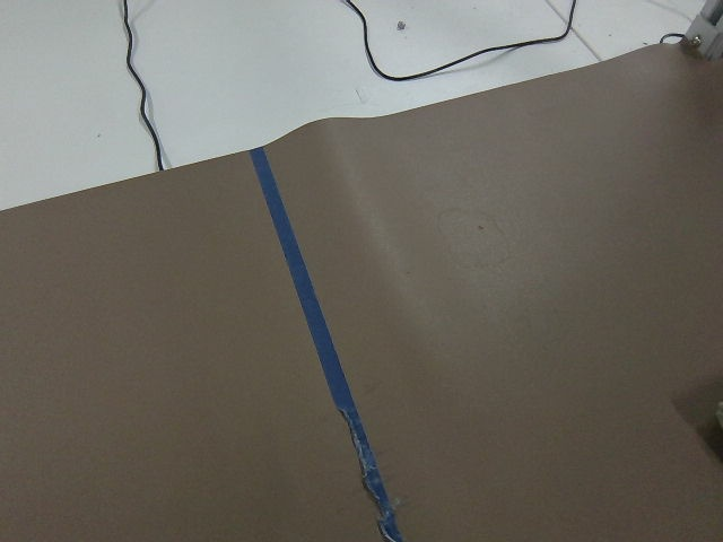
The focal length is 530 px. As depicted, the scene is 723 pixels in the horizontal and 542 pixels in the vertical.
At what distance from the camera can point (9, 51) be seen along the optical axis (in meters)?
0.584

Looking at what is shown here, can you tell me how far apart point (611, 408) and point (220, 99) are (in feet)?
1.530

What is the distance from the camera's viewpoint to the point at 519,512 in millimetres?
256

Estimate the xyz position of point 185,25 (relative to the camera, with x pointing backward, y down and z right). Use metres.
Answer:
(-0.615, -0.292, -0.206)

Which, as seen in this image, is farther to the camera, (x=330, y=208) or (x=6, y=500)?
(x=330, y=208)

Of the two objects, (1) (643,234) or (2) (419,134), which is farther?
(2) (419,134)

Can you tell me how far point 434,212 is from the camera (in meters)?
0.349

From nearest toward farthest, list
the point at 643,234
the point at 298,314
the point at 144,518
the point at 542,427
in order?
the point at 144,518
the point at 542,427
the point at 298,314
the point at 643,234

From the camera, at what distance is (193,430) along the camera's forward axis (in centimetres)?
27.4

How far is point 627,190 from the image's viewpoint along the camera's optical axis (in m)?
0.360

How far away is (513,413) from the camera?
0.921 ft

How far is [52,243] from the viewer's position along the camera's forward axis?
333 millimetres

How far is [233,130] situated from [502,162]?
0.285 metres

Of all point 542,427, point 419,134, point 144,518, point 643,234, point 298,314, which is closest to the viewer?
point 144,518

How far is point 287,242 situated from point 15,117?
1.274ft

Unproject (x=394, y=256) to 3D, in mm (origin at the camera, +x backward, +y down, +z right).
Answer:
(-331, -11, 21)

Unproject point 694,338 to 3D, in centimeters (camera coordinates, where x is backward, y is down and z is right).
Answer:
(-30.3, 3.7, 19.2)

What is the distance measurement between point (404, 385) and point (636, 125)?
271 mm

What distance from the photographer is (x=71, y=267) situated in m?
0.324

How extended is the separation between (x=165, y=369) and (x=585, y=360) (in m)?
0.235

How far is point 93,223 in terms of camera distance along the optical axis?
0.341m

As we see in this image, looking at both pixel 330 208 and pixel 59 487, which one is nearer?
pixel 59 487

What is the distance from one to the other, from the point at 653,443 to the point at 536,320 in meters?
0.086
